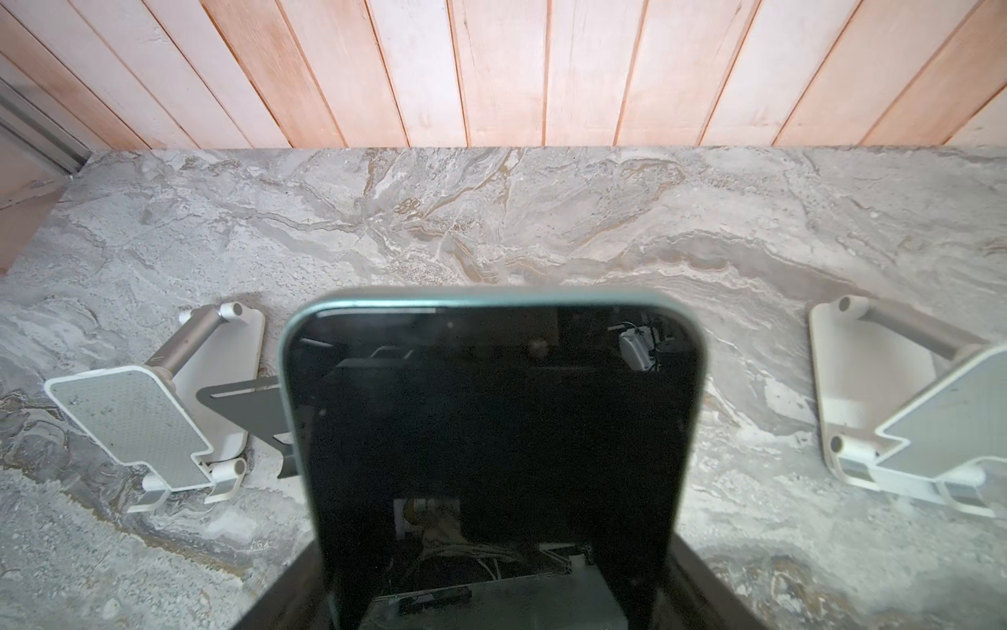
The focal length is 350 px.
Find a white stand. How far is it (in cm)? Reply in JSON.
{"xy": [138, 410], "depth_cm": 20.7}
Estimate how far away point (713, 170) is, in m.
0.31
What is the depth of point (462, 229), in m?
0.31
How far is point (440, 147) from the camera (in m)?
0.35
